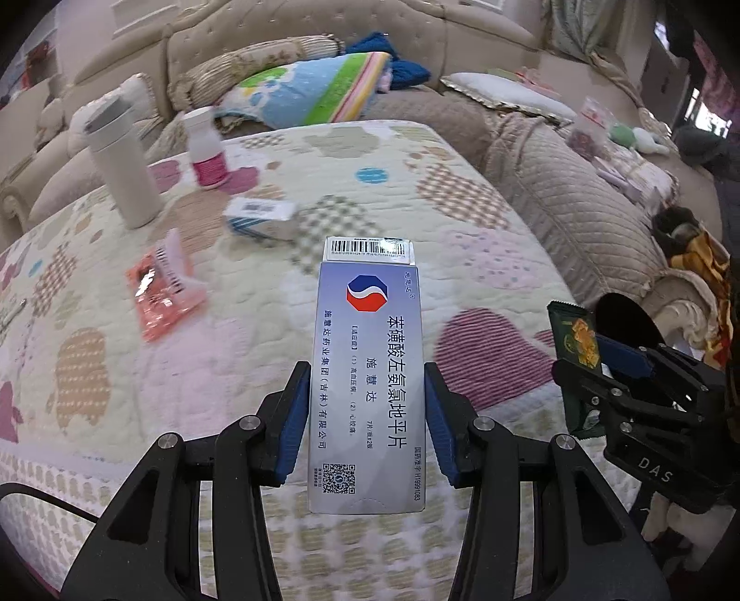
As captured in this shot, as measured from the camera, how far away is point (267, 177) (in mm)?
326

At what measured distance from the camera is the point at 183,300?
0.655ft

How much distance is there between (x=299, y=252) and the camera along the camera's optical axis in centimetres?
25.5

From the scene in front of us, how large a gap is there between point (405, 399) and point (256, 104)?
0.934 m

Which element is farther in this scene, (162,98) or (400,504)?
(162,98)

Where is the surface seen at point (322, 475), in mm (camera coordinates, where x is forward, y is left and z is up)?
(91, 16, -64)

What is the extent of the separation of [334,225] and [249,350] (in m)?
0.148

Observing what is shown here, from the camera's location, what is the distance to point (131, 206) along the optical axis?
0.246 metres

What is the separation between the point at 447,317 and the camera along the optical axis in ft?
0.742

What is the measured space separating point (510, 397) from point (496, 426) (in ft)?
0.453

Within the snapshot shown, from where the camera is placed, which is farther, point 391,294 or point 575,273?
point 575,273

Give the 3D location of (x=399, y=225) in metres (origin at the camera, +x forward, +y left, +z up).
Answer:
(0.284, -0.034, 0.078)

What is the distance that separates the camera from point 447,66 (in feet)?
3.802

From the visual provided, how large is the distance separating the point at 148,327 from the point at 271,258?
0.131 metres

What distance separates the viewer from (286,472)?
0.071m

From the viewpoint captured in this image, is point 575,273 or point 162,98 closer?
point 575,273

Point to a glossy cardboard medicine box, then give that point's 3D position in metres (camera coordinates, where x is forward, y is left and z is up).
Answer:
(368, 389), at (0.107, -0.001, -0.033)

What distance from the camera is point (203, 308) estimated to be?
8.48 inches
